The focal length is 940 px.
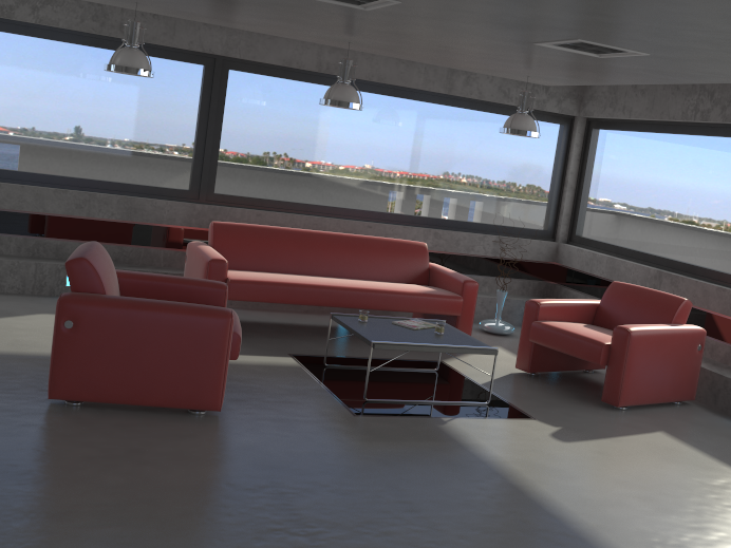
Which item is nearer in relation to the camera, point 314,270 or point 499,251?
point 314,270

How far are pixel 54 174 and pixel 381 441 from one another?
4.90 m

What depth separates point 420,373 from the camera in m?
7.74

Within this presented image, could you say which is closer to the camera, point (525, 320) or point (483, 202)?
point (525, 320)

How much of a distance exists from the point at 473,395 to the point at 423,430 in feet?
3.87

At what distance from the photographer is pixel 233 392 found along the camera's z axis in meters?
6.45

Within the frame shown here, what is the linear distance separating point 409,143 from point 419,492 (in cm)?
585

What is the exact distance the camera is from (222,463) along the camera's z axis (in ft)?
16.7

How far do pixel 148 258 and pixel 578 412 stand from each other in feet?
14.9

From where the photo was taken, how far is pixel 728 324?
8318mm

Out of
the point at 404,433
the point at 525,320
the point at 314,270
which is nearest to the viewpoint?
the point at 404,433

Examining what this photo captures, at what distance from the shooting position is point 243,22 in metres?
7.71

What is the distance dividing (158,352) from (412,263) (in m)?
4.15

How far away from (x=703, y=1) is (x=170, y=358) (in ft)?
11.7

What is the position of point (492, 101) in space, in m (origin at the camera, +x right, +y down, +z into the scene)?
(1.43, -1.93, 10.41)

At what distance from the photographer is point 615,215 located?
10.3 m

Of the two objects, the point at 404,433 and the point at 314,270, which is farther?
the point at 314,270

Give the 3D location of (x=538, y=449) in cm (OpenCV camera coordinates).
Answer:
(112, 114, 608)

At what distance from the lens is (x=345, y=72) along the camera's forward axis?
805cm

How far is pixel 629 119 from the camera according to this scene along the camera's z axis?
10.1 metres

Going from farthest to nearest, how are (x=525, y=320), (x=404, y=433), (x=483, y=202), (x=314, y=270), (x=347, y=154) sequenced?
(x=483, y=202) → (x=347, y=154) → (x=314, y=270) → (x=525, y=320) → (x=404, y=433)

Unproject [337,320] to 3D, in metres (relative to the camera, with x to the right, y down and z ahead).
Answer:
(-0.22, 0.36, 7.34)

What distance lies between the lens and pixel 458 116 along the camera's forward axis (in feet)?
34.2
